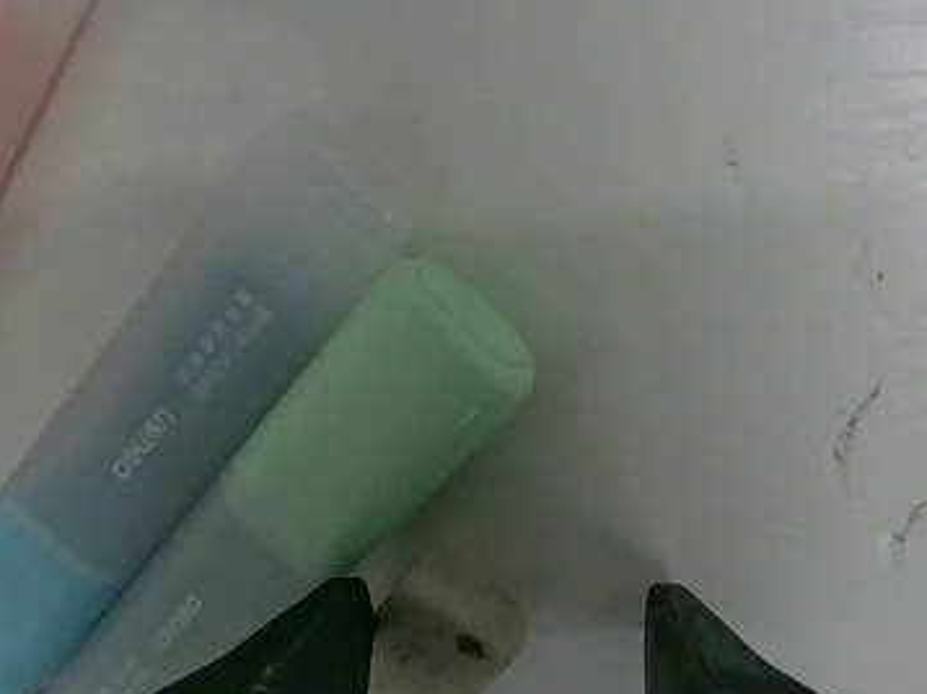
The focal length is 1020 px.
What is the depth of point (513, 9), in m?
0.121
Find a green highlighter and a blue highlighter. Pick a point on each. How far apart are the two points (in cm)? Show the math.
Green highlighter: pixel (423, 371), depth ≈ 12.8 cm
Blue highlighter: pixel (286, 255), depth ≈ 13.1 cm
Gap in the image plane ≈ 2.4 cm
Depth gap = 13.1 − 12.8 = 0.3 cm
Total distance = √(gap in the image plane² + depth gap²) = √(2.4² + 0.3²) = 2.4 cm
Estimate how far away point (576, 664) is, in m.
0.158
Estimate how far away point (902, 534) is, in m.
0.137
